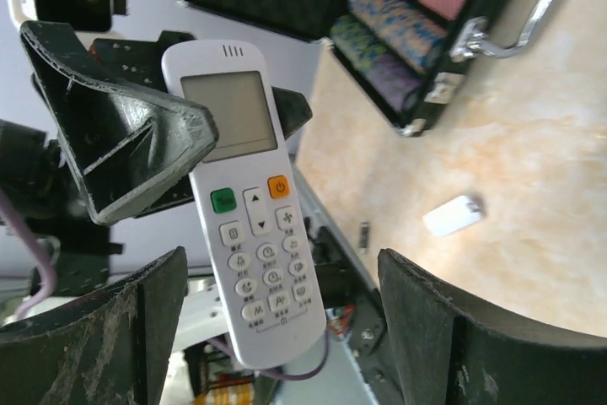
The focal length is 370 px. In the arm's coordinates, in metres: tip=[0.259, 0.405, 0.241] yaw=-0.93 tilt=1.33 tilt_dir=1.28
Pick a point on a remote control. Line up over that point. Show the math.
Remote control: pixel (250, 194)
Going straight down, the gripper lands at: (601, 240)
Error right in the picture ~ -0.011 m
Error up in the picture ~ 0.025 m
Picture right, in the arm's axes = (cos(yaw), sin(yaw)) = (cos(-0.93), sin(-0.93)) = (0.598, -0.802)
Picture up, in the arm's axes = (-sin(yaw), cos(yaw)) = (0.802, 0.598)
Move = error right * picture right + error up * picture up = -0.011 * (0.598, -0.802) + 0.025 * (0.802, 0.598) = (0.013, 0.024) m
Target = tip + move = (0.259, 0.405) + (0.013, 0.024) = (0.272, 0.429) m
Length of the move = sqrt(0.013**2 + 0.024**2) = 0.027 m
Lined up already (within 0.02 m)? 0.027 >= 0.02, so no
